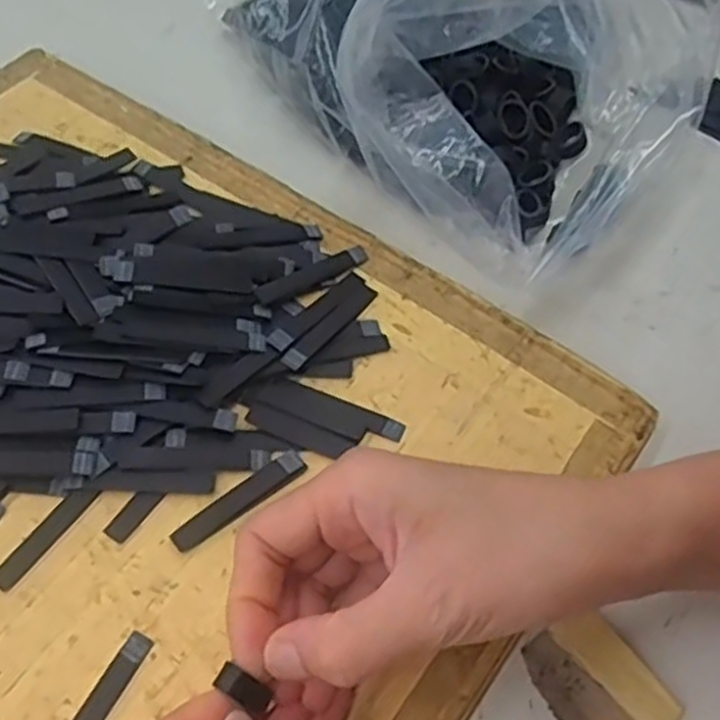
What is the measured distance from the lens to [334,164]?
0.43m

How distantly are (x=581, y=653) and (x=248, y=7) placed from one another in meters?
0.38

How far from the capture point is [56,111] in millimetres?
429

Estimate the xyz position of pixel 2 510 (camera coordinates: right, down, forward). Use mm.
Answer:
(-140, 59, 307)

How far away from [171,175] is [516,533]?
0.26m

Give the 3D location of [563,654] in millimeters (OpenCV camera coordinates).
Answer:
(77, 112, 300)

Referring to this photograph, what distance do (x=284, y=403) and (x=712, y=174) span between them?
282mm

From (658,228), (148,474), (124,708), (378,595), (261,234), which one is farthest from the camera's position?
(658,228)

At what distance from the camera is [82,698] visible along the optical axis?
0.896ft

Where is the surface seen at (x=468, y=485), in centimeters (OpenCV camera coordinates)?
(3.4, 3.9, 24.9)

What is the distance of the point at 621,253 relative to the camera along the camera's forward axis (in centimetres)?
41.1

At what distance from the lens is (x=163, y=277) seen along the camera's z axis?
356mm

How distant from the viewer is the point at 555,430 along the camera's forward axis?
1.128 ft

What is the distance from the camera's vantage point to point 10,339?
1.084 ft

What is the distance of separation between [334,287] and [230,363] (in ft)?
0.22

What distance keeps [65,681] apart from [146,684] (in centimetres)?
2.9

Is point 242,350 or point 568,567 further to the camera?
point 242,350

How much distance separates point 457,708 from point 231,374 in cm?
16.0

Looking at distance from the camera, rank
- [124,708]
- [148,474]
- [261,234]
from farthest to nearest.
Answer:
1. [261,234]
2. [148,474]
3. [124,708]

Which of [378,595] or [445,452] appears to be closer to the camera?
[378,595]

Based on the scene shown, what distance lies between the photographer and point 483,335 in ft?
1.21

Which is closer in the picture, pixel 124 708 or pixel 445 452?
pixel 124 708

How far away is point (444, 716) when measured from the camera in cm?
27.7
